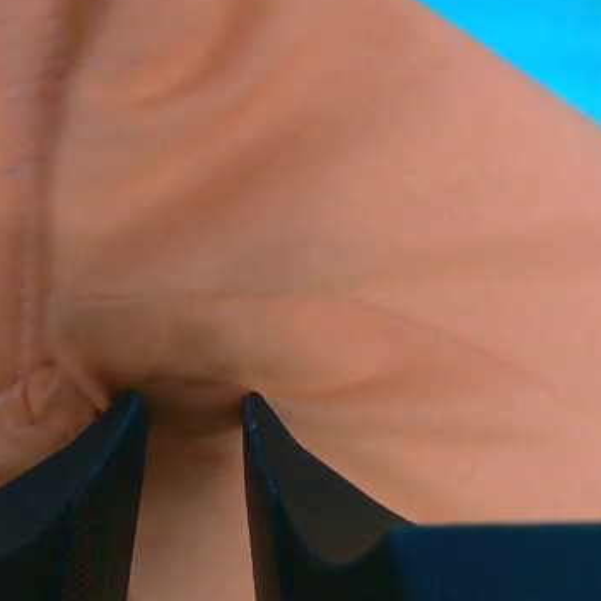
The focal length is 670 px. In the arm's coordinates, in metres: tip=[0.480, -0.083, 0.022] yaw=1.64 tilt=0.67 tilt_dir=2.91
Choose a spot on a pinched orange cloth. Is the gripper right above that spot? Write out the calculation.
Pinched orange cloth: at (229, 171)
Going straight down, the gripper lands at: (190, 398)
Error right in the picture ≈ 0.010 m
Error up in the picture ≈ 0.048 m
Picture right, in the arm's axes = (cos(yaw), sin(yaw)) = (cos(1.64), sin(1.64)) = (-0.069, 0.998)
Picture up, in the arm's axes = (-sin(yaw), cos(yaw)) = (-0.998, -0.069)
Move = error right · picture right + error up · picture up = 0.010 · (-0.069, 0.998) + 0.048 · (-0.998, -0.069) = (-0.049, 0.007) m
Target = tip + move = (0.480, -0.083) + (-0.049, 0.007) = (0.431, -0.076) m
Length of the move = √((-0.049)² + 0.007²) = 0.049 m
Lined up (within 0.02 m)? 0.049 ≥ 0.02, so no
